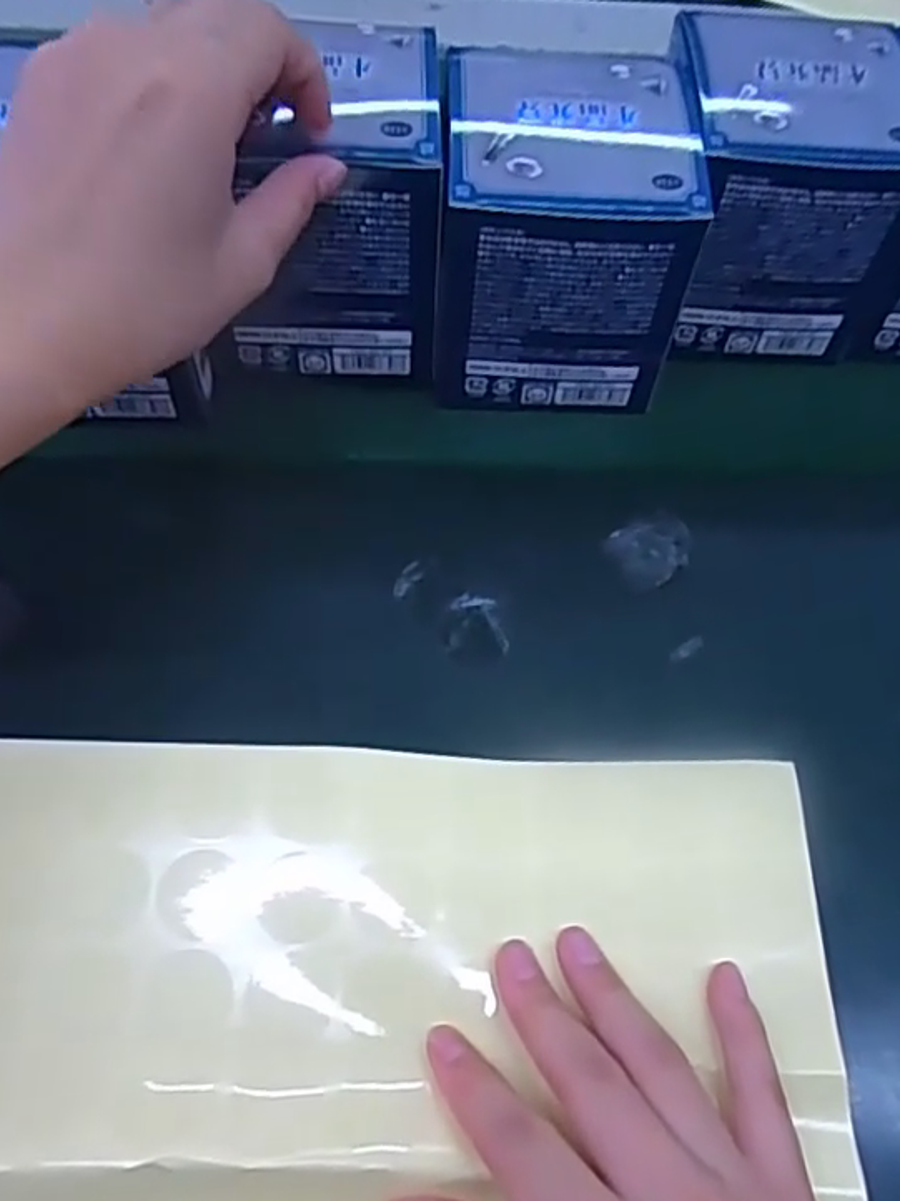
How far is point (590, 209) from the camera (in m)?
0.30
